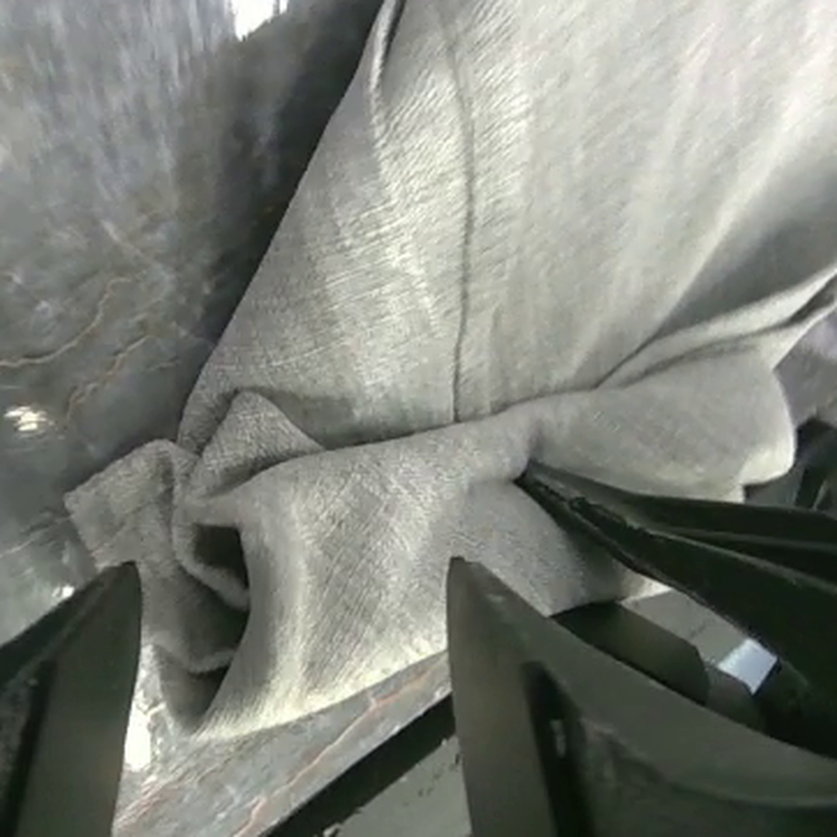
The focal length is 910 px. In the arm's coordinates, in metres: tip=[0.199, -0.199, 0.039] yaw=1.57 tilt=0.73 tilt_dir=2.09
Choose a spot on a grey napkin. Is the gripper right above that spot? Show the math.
Grey napkin: pixel (579, 206)
Spot straight below the gripper: (241, 543)
Error right in the picture ≈ 0.106 m
Error up in the picture ≈ 0.039 m
Picture right, in the arm's axes = (cos(yaw), sin(yaw)) = (cos(1.57), sin(1.57)) = (0.001, 1.000)
Picture up, in the arm's axes = (-sin(yaw), cos(yaw)) = (-1.000, 0.001)
Move = error right × picture right + error up × picture up = 0.106 × (0.001, 1.000) + 0.039 × (-1.000, 0.001) = (-0.039, 0.106) m
Target = tip + move = (0.199, -0.199) + (-0.039, 0.106) = (0.160, -0.093) m
Length of the move = √((-0.039)² + 0.106²) = 0.113 m
Lined up (within 0.02 m)? 0.113 ≥ 0.02, so no
